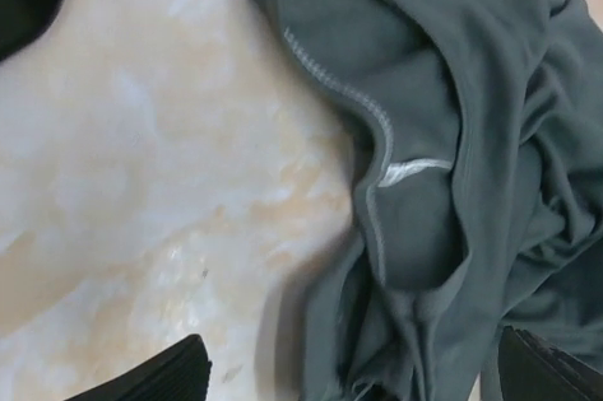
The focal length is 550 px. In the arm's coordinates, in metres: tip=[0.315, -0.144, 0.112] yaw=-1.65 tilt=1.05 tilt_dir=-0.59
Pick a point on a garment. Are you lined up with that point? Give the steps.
Garment: at (457, 55)
Going straight down, the gripper lands at: (200, 316)
Offset right in the image ≈ 0.111 m
Offset up in the image ≈ 0.123 m
Image right, in the arm's axes = (cos(yaw), sin(yaw)) = (cos(-1.65), sin(-1.65)) = (-0.079, -0.997)
Image up, in the arm's axes = (-sin(yaw), cos(yaw)) = (0.997, -0.079)
Move = offset right × image right + offset up × image up = 0.111 × (-0.079, -0.997) + 0.123 × (0.997, -0.079) = (0.114, -0.120) m
Target = tip + move = (0.315, -0.144) + (0.114, -0.120) = (0.429, -0.264) m
Length of the move = √(0.114² + (-0.120)²) = 0.166 m
Lined up (within 0.02 m)? 0.166 ≥ 0.02, so no
